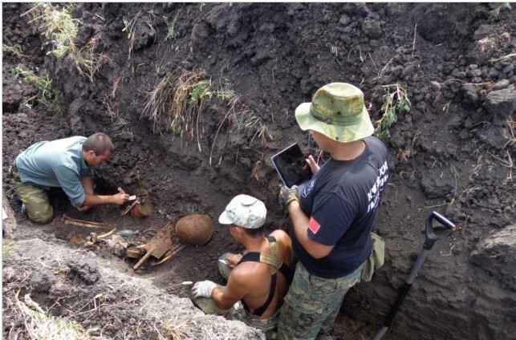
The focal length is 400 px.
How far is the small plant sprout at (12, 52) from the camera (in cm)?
534.0
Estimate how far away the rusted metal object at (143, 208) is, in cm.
444.1
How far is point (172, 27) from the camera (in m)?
4.52
